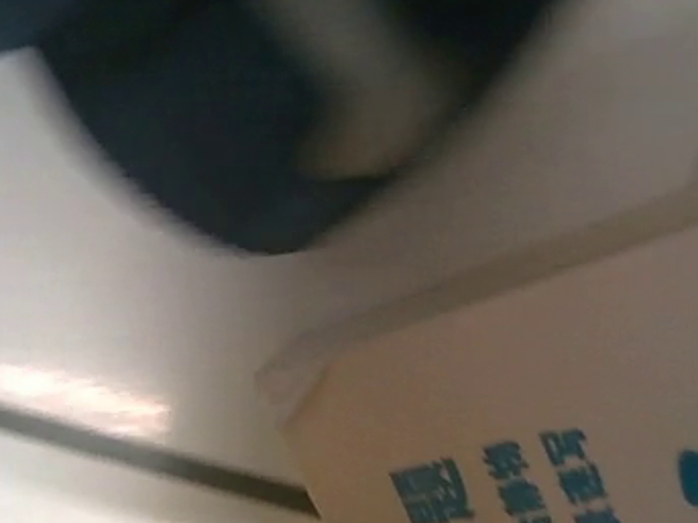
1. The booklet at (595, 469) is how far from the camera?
I'd estimate 3.2 in.
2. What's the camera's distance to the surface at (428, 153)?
3.5 in or so.
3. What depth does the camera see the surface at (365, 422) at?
Looks like 3.3 in.
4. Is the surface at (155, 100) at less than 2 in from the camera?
nope
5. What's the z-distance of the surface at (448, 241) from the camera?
I'd say 3.6 in.
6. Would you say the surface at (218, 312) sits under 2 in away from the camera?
nope
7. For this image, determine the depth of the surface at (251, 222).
That's 3.4 in.
